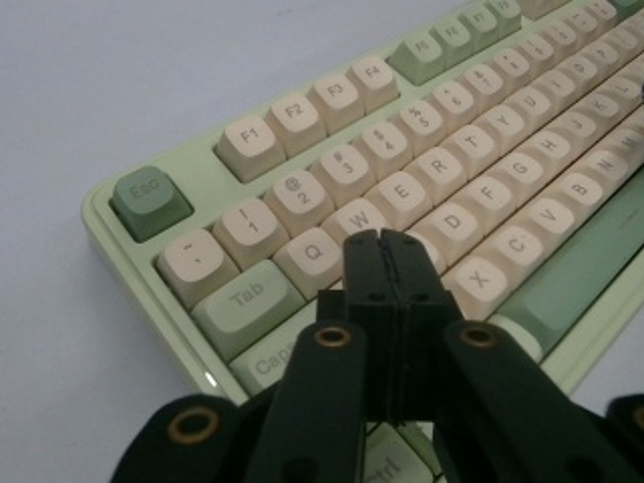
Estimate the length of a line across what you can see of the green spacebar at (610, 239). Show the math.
Actual size ≈ 1.7 cm
Opposite edges: (590, 219), (628, 258)
Apparent size = √((628 - 590)² + (258 - 219)²) = 54 px
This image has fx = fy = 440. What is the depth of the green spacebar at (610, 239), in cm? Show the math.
Distance from the camera = focal length × actual size / apparent size = 440 × 1.7 / 54 = 13.9 cm
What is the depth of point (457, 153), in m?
0.159
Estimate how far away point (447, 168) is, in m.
0.153
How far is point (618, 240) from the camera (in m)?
0.143
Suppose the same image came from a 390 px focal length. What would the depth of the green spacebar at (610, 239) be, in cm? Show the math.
Distance from the camera = focal length × actual size / apparent size = 390 × 1.7 / 54 = 12.3 cm
